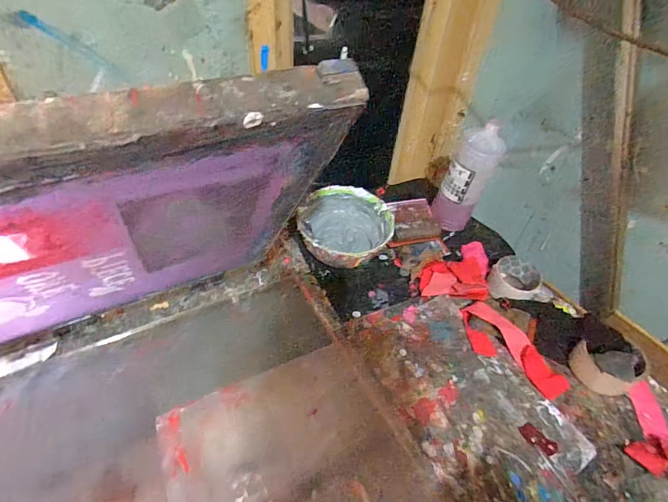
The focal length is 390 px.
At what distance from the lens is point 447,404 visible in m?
0.56

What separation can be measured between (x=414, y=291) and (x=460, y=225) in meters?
0.21

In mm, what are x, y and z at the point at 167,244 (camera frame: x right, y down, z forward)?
(-181, -7, 422)

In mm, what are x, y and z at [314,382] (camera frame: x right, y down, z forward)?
(-28, 190, 566)

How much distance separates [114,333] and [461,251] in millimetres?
635

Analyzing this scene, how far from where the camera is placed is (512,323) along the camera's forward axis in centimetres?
63.7

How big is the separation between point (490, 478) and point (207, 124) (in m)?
0.52

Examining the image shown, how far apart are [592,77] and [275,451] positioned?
3.117ft

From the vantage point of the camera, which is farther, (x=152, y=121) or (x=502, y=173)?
(x=502, y=173)

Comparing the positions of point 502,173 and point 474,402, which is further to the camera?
point 502,173

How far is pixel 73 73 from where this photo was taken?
1.579 feet

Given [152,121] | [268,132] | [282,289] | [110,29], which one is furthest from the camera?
[282,289]

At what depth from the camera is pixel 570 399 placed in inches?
22.19

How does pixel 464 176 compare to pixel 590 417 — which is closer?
pixel 590 417

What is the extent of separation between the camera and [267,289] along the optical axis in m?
0.70

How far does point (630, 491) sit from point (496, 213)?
0.81m

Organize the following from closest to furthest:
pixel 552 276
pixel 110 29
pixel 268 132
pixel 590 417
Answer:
pixel 268 132 → pixel 110 29 → pixel 590 417 → pixel 552 276

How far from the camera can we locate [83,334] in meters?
0.60

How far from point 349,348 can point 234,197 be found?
33.6cm

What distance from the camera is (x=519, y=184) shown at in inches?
42.69

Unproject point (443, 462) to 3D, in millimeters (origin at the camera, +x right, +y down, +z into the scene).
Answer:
(141, 272, 500)

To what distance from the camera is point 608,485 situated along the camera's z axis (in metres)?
0.49

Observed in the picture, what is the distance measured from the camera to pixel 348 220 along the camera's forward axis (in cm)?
76.3
